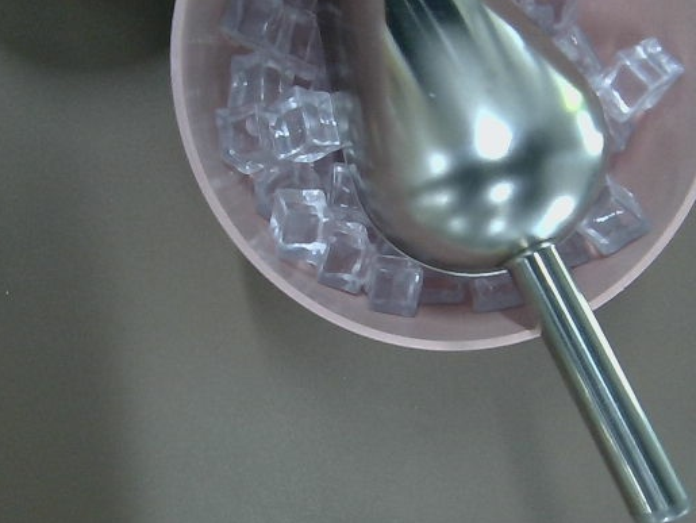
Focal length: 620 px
The depth of pixel <188, 29> is 8.4 in.
The depth of pixel <402, 126> is 9.0 in.
Of the two, pixel <18, 293> and pixel <346, 15>, the farther is pixel <18, 293>.
Pixel <256, 496> is more remote from the camera than pixel <662, 489> by 4.6 in.
